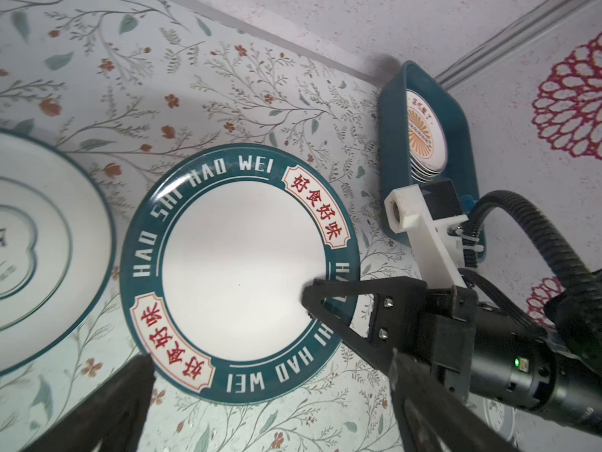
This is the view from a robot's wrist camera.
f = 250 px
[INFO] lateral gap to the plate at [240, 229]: 2.2 centimetres left
